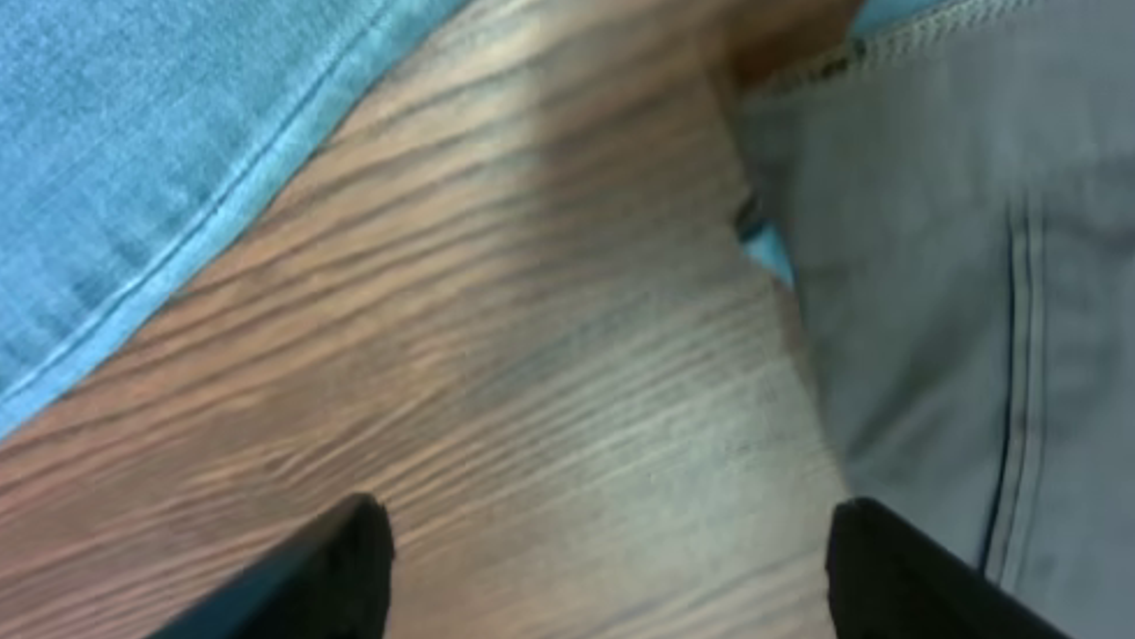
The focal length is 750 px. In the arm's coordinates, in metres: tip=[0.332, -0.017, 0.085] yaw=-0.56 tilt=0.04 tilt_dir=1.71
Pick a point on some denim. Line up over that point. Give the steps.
Denim: at (147, 5)
Where the gripper would land: (618, 256)
Offset right in the image ≈ -0.104 m
Offset up in the image ≈ 0.058 m
Image right, in the arm's axes = (cos(yaw), sin(yaw)) = (cos(-0.56), sin(-0.56)) = (0.847, -0.531)
Image up, in the arm's axes = (-sin(yaw), cos(yaw)) = (0.531, 0.847)
Move = offset right × image right + offset up × image up = -0.104 × (0.847, -0.531) + 0.058 × (0.531, 0.847) = (-0.057, 0.104) m
Target = tip + move = (0.332, -0.017) + (-0.057, 0.104) = (0.275, 0.087) m
Length of the move = √((-0.057)² + 0.104²) = 0.119 m
Lined up already (within 0.02 m)? 0.119 ≥ 0.02, so no
